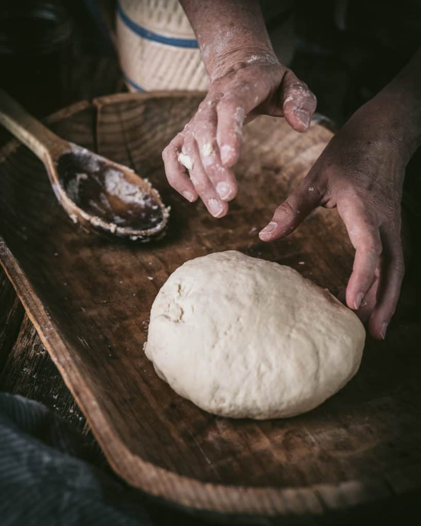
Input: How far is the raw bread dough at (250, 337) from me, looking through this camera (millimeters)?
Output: Approximately 627mm
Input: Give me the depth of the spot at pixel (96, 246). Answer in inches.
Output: Approximately 31.2in
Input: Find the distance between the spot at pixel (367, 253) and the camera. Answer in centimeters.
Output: Approximately 61.4cm
